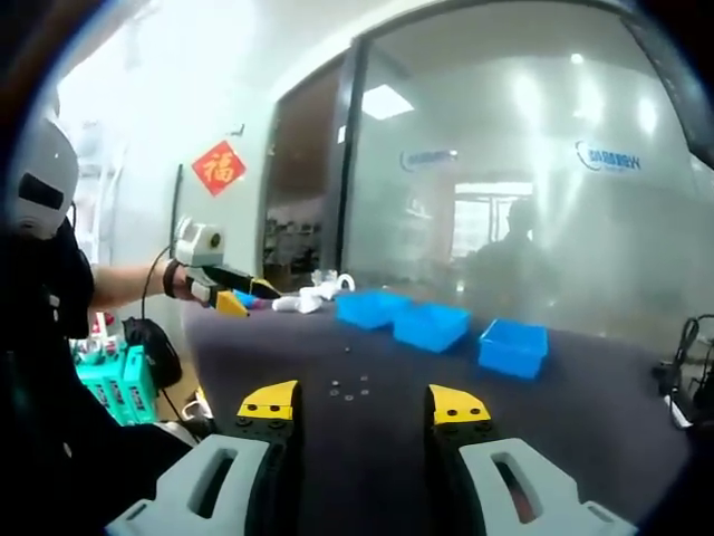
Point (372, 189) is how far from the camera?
The camera is 93.7 centimetres from point (372, 189).
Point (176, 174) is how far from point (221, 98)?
It's about 71.3 centimetres.
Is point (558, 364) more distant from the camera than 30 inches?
nope
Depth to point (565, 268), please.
49.4 centimetres from the camera.
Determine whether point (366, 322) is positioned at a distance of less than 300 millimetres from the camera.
nope
